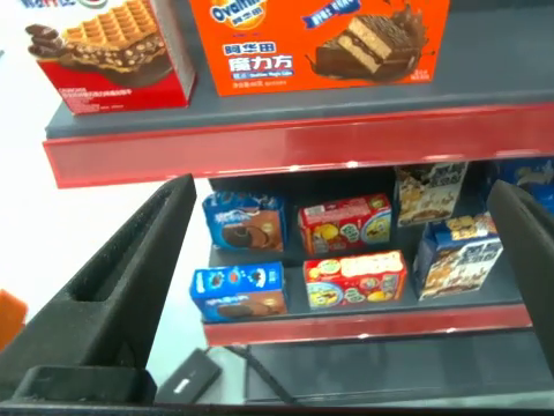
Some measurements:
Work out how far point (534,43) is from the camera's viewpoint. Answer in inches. Approximately 13.2 in.
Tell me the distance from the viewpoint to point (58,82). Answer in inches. Approximately 11.5 in.
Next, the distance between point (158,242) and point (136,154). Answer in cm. Approximately 22.8 cm.
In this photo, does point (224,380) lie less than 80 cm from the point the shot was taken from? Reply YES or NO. NO.
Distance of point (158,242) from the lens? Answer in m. Approximately 0.102 m.
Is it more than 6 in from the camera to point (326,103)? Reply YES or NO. YES.
